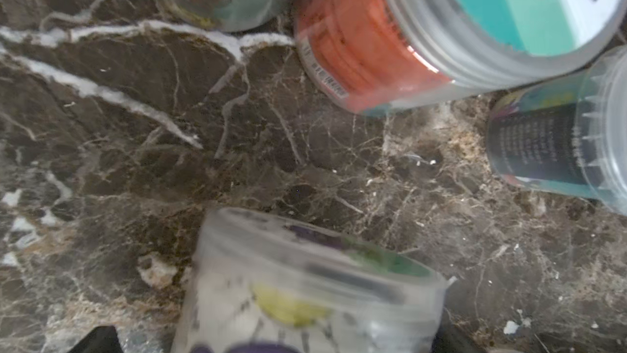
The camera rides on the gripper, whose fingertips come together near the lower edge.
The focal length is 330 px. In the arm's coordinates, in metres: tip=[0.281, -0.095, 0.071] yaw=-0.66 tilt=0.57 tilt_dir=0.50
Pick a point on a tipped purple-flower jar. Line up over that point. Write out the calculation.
Tipped purple-flower jar: pixel (291, 349)
Spot straight below the gripper: (274, 344)
Error right in the picture ≈ -0.002 m
Error up in the picture ≈ 0.010 m
Picture right, in the arm's axes = (cos(yaw), sin(yaw)) = (cos(-0.66), sin(-0.66)) = (0.790, -0.613)
Picture up, in the arm's axes = (-sin(yaw), cos(yaw)) = (0.613, 0.790)
Move = error right × picture right + error up × picture up = -0.002 × (0.790, -0.613) + 0.010 × (0.613, 0.790) = (0.005, 0.009) m
New position = tip + move = (0.281, -0.095) + (0.005, 0.009) = (0.286, -0.086) m
Distance to move = √(0.005² + 0.009²) = 0.010 m
Lined up before moving (within 0.02 m)? 0.010 < 0.02, so yes
